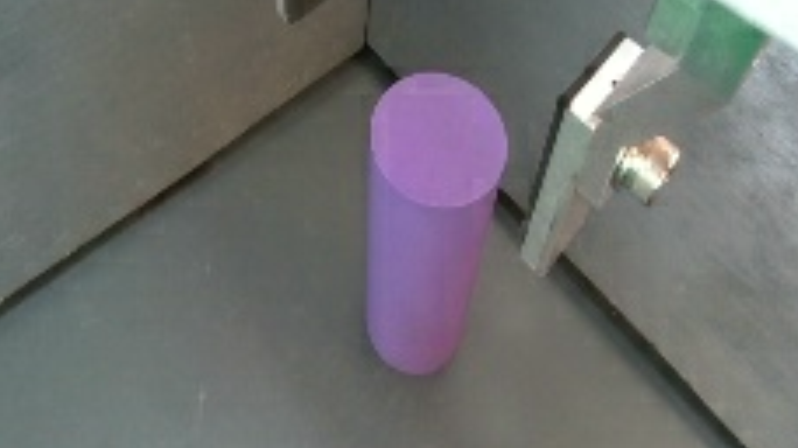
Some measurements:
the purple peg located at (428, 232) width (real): 4 centimetres
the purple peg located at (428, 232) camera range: 19 centimetres
